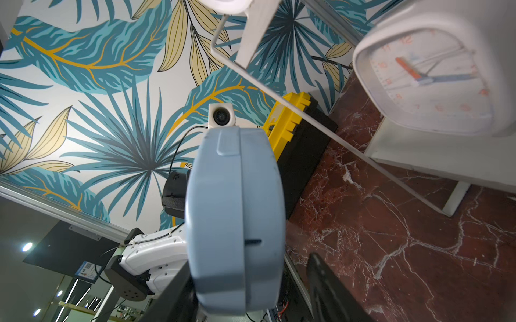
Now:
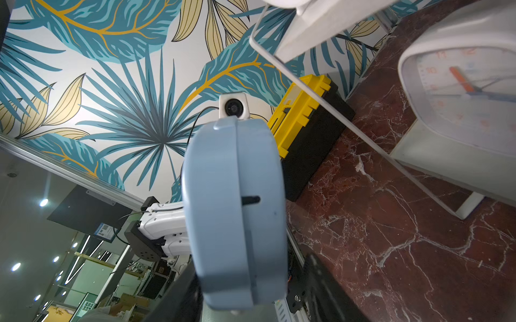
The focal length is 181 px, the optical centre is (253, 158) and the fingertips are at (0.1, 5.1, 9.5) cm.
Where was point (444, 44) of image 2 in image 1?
[383, 34]
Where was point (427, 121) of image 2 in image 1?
[391, 115]
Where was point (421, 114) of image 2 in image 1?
[384, 109]
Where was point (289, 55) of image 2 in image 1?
[245, 58]
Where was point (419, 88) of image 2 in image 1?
[376, 84]
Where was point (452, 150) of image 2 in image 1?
[418, 139]
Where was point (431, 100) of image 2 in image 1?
[390, 94]
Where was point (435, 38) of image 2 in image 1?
[376, 31]
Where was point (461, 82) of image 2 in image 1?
[408, 70]
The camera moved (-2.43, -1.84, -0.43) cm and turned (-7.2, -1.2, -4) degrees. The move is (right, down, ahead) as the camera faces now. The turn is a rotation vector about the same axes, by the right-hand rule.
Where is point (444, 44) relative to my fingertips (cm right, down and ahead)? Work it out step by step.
In image 1: (383, 34)
Lens distortion: small
Corrected for the turn = (383, 34) rotated by (7.2, 1.2, 4) degrees = (413, 6)
Parallax in y = 6 − 44 = -38 px
Pixels from centre = 6 − 158 = -152 px
Depth = (focal length × move down − pixels from centre × move ahead) / parallax = (181 × (-1.84) − (-152) × (-0.43)) / (-38) = (-333.04 − 65.36) / (-38) = -398.4 / (-38) = 10.5 cm
Right of the camera ≈ 11.1 cm
Down from the camera ≈ -6.2 cm
From the fingertips = (right, down, depth) − fingertips = (11.1, -6.2, 10.5) − (0.1, 5.1, 9.5) = (11.0, -11.3, 1.0) cm
Between the fingers? no
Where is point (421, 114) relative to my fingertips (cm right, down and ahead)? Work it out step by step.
In image 1: (384, 109)
Lens distortion: small
Corrected for the turn = (384, 109) rotated by (7.2, 1.2, 4) degrees = (399, 93)
Parallax in x = 399 − 421 = -22 px
Pixels from centre = 399 − 253 = 146 px
Depth = (focal length × move right − pixels from centre × move ahead) / parallax = (181 × (-2.43) − 146 × (-0.43)) / (-22) = (-439.83 − (-62.78)) / (-22) = -377.05 / (-22) = 17.1 cm
Right of the camera ≈ 15.9 cm
Down from the camera ≈ -3.9 cm
From the fingertips = (right, down, depth) − fingertips = (15.9, -3.9, 17.1) − (0.1, 5.1, 9.5) = (15.8, -9.0, 7.6) cm
Between the fingers? no
